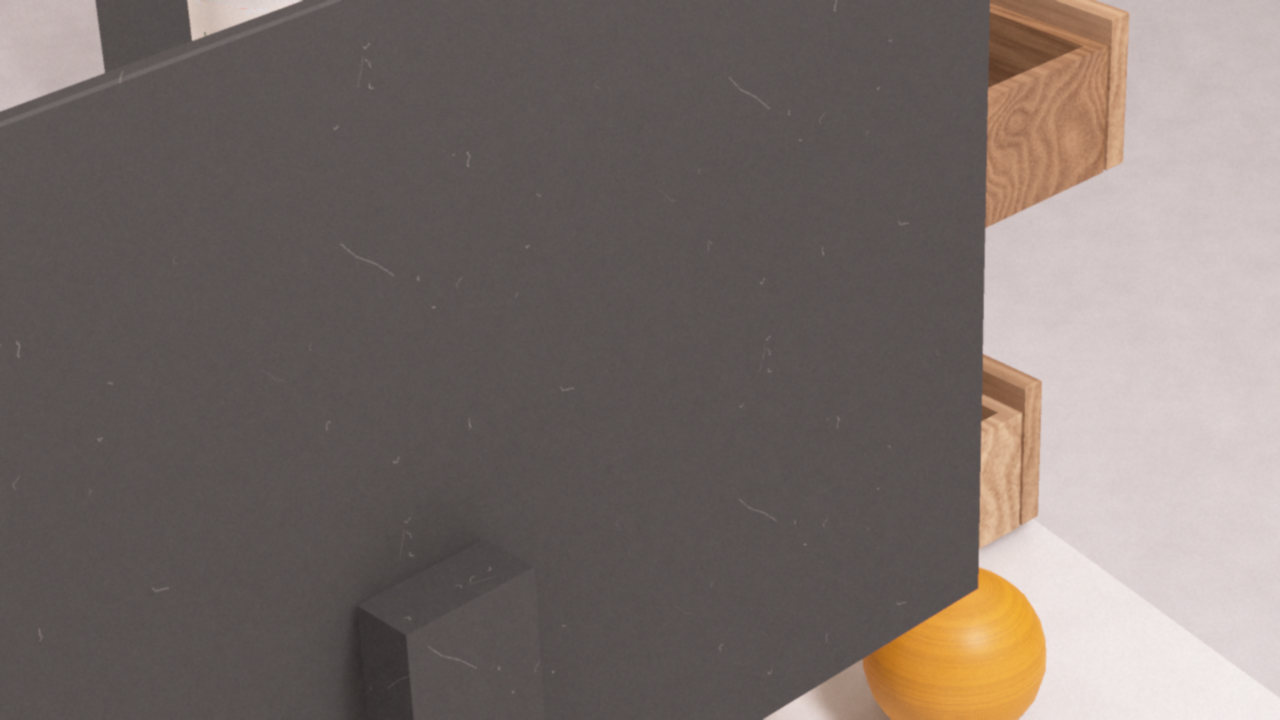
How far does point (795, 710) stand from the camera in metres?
1.417

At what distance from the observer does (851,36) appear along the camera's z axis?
1.080 metres

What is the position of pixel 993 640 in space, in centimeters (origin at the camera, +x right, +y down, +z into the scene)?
(15.4, 12.2, 134.9)

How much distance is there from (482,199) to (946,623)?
446 mm

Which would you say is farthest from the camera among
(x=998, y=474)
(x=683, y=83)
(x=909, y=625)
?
(x=998, y=474)

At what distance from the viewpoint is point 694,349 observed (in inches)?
42.43

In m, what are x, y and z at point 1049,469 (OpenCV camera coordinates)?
(0.420, 0.112, 3.167)

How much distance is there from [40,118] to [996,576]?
643 millimetres

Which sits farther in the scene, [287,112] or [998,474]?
[998,474]

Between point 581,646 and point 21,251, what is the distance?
0.304 metres

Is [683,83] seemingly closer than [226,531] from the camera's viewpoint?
No

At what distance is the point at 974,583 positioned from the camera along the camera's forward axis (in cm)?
125.0

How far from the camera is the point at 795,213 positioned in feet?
3.581

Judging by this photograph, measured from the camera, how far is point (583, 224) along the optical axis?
1017mm

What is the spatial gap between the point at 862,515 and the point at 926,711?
0.668ft

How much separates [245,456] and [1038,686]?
0.531m

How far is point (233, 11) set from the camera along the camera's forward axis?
116.9 cm

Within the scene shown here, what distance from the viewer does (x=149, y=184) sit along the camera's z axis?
0.884 metres

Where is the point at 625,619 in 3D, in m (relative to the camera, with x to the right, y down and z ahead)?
(-0.005, 0.093, 1.101)

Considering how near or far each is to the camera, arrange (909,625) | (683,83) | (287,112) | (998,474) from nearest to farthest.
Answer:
(287,112) → (683,83) → (909,625) → (998,474)

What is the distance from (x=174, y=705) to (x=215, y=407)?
0.326ft

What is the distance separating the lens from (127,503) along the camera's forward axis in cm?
91.9

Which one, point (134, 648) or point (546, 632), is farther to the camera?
point (546, 632)
